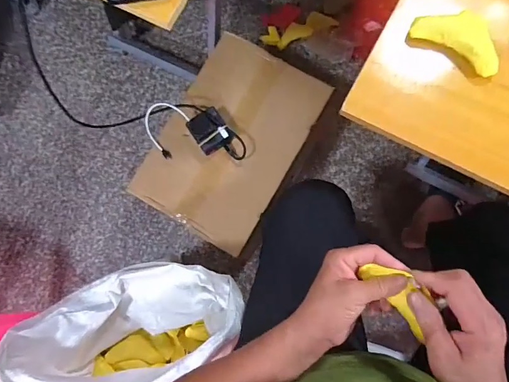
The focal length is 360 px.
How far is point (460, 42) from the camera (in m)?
0.402
